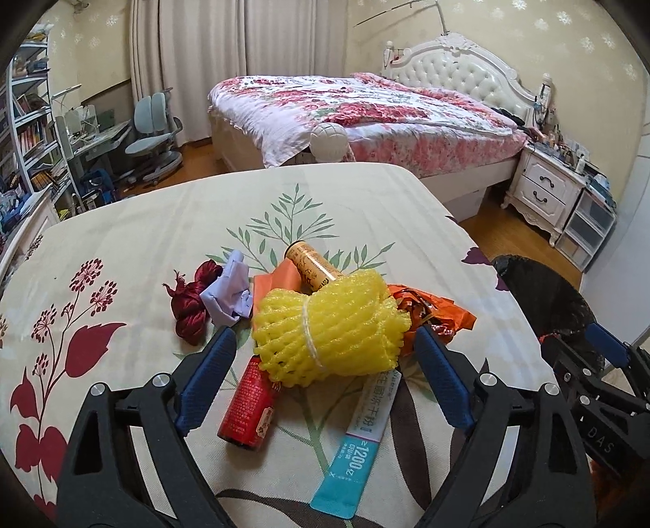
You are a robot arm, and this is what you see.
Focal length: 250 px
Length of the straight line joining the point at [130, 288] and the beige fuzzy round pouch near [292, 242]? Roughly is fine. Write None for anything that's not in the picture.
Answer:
None
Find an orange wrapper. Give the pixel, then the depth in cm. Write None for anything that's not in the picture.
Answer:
[431, 309], 13 centimetres
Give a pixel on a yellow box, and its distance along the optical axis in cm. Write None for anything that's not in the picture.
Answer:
None
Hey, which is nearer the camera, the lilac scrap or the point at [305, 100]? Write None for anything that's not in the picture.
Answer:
the lilac scrap
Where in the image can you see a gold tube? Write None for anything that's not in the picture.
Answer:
[311, 270]
